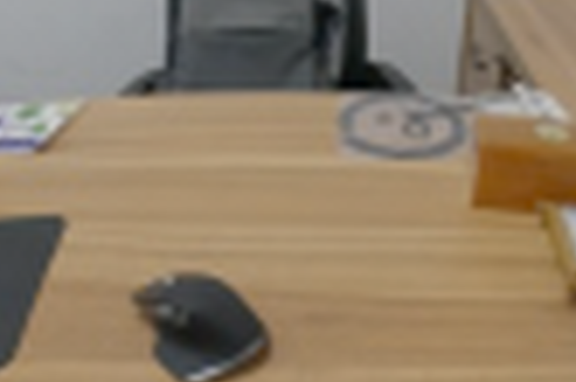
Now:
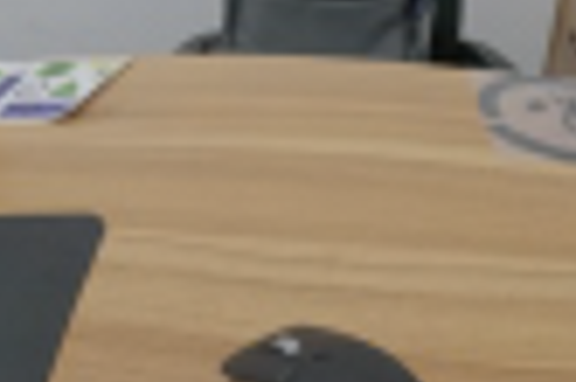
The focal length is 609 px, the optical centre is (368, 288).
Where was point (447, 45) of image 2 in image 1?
[357, 67]
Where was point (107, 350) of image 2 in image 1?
[65, 296]
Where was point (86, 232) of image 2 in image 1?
[54, 226]
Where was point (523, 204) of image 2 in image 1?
[352, 191]
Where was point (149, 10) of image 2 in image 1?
[110, 45]
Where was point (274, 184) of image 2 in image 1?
[178, 188]
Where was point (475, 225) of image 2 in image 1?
[311, 208]
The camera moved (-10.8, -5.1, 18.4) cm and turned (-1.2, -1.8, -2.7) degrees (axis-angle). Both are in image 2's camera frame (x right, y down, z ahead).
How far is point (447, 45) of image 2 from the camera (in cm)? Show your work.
Match in image 1: (357, 67)
Lens distortion: too large to triangulate
Depth ≈ 102.6 cm
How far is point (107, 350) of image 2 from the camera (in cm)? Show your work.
Match in image 1: (65, 296)
Lens distortion: too large to triangulate
Depth ≈ 31.9 cm
